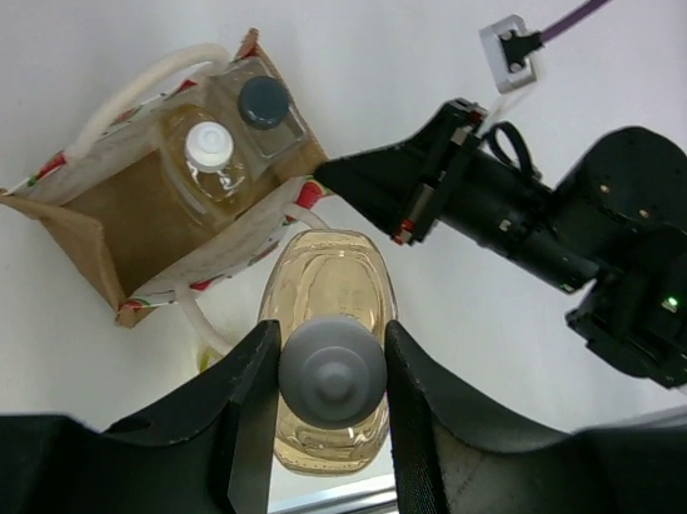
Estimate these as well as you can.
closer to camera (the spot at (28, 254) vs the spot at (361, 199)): the spot at (361, 199)
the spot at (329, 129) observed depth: 54.8 cm
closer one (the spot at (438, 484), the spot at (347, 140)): the spot at (438, 484)
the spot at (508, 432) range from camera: 6.9 cm
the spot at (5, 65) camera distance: 44.4 cm
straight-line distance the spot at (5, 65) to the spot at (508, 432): 54.4 cm
